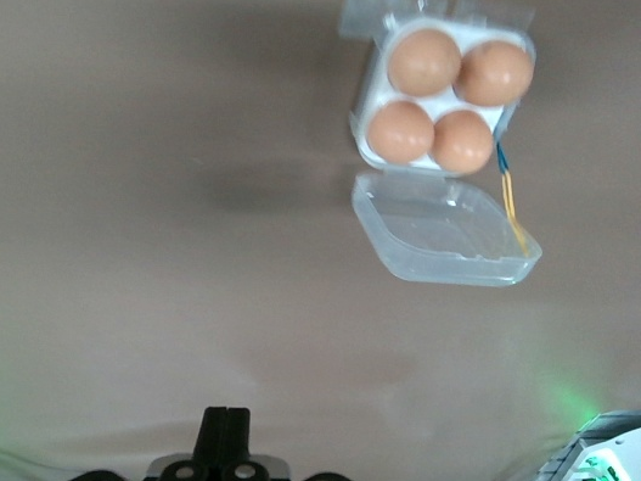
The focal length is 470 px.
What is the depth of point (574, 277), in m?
0.49
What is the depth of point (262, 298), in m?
0.47
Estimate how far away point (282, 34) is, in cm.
31.5
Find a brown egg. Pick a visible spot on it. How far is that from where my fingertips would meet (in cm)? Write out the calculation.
Where the fingertips would meet: pixel (226, 435), depth ~ 16.4 cm
Brown egg: pixel (423, 68), depth ~ 29.5 cm
Ahead = object depth - fingertip depth = 29.5 - 16.4 = 13.1 cm
Right of the fingertips ~ 11.6 cm
Down from the fingertips ~ -18.1 cm
Distance = sqrt(ahead**2 + right**2 + down**2) = sqrt(13.1**2 + 11.6**2 + (-18.1)**2) = 25.2 cm
